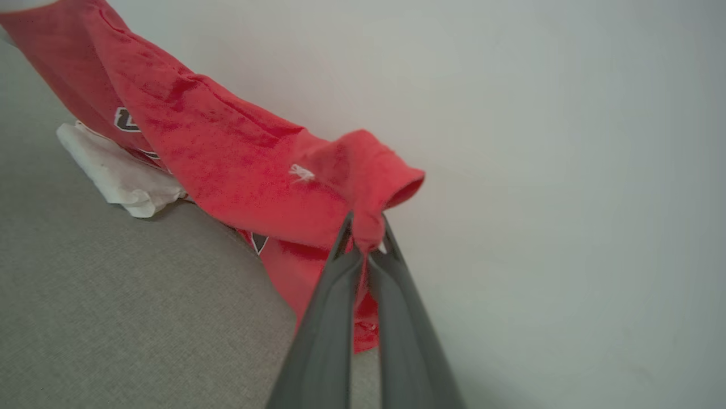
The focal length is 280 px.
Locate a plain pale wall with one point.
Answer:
[566,170]

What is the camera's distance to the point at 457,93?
22.3 centimetres

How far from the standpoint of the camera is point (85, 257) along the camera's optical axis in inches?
8.74

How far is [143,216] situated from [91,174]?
0.07m

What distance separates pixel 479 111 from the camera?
22.1cm

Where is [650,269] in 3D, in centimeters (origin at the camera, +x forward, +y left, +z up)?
(21.6, -23.8, -5.6)

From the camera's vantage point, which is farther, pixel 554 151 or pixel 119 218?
pixel 119 218

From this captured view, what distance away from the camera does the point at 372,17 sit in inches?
8.86

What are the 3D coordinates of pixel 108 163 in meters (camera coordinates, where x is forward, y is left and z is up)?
(0.273, 0.256, 0.038)

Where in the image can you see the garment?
(239, 153)

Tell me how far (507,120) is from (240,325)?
0.28 metres

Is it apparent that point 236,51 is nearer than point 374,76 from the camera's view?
No

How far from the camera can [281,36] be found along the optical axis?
0.890ft

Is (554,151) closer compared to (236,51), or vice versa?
(554,151)

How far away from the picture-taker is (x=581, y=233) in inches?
9.03

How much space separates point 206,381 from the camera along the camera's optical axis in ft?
0.65

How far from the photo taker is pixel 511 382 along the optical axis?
35.7 cm

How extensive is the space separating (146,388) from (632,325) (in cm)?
40.4

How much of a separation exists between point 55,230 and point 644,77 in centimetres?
45.7
